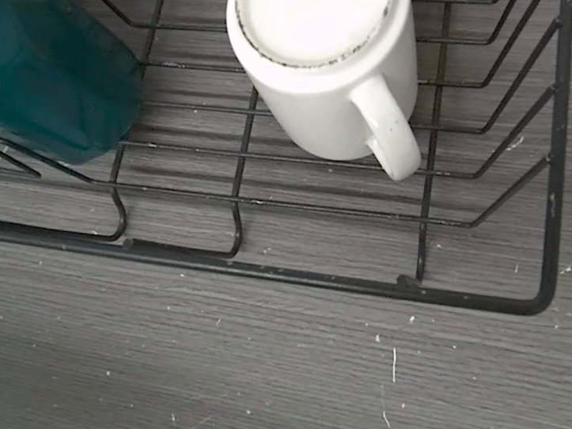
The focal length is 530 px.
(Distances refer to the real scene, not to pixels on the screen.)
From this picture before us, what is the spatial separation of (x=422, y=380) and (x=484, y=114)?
5.81 inches

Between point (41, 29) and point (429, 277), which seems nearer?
point (41, 29)

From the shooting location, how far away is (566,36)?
183 millimetres

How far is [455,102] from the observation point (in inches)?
12.15

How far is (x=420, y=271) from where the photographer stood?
0.288 meters

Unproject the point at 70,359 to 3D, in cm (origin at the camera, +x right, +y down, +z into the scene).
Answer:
(-12.6, 8.2, 34.2)

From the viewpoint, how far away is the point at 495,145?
29.6 centimetres

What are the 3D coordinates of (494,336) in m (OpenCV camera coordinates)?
(0.112, 0.061, 0.270)

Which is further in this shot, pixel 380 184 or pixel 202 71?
pixel 202 71

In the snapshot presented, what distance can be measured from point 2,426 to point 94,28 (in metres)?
0.226

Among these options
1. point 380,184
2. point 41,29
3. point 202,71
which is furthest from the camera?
point 202,71

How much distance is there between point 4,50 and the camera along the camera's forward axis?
0.841 feet

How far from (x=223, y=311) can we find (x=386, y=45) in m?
0.174

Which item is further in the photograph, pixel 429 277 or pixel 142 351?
pixel 142 351

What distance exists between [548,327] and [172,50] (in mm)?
285

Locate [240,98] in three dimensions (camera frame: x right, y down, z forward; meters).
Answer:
(-0.027, -0.069, 0.349)

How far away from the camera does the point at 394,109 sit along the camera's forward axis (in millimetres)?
224

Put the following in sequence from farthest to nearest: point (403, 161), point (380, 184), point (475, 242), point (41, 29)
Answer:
point (380, 184), point (475, 242), point (41, 29), point (403, 161)

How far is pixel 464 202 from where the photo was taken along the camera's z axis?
29.3cm

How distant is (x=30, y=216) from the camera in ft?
1.222

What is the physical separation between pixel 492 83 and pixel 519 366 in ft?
0.505

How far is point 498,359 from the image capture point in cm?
26.7

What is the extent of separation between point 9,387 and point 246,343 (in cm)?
15.2
